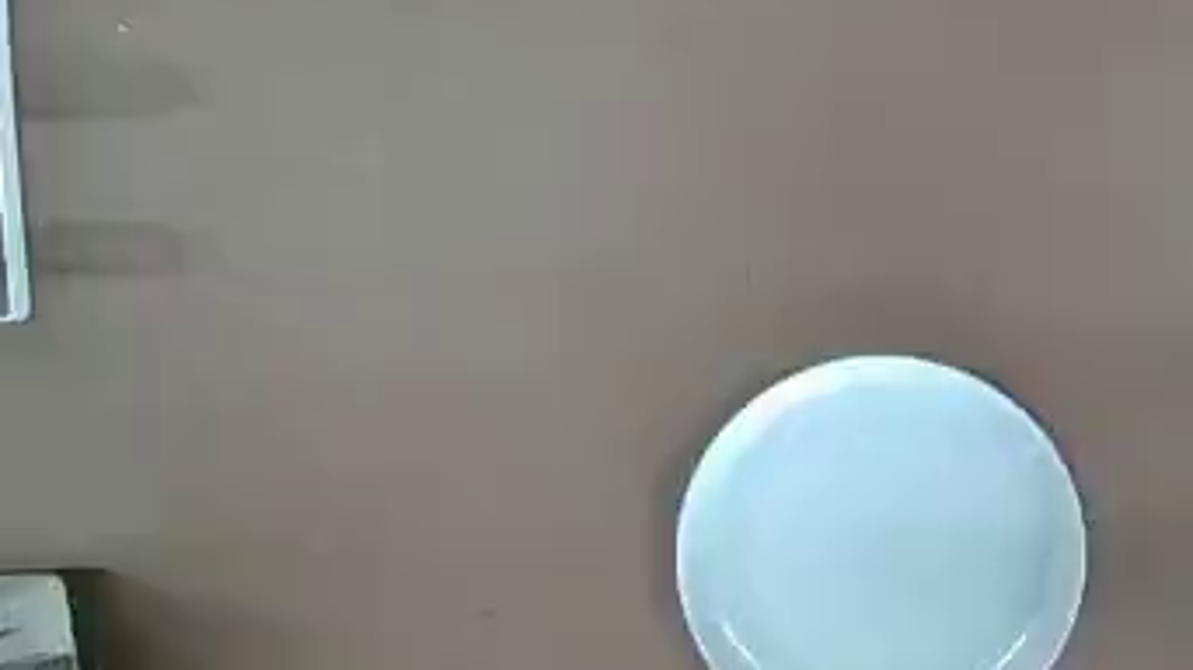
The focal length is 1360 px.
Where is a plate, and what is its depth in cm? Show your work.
Pixel: (880, 539)
Edge pixels: (678, 556), (1086, 556)
Size in pixels = 1086 − 678 = 408 px
Physical size ≈ 18.4 cm
Distance from the camera = focal length × physical size / size in pixels = 1360 × 18.4 / 408 = 61.3 cm
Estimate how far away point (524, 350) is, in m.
0.62
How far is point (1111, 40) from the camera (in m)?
0.59
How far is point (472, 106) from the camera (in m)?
0.60
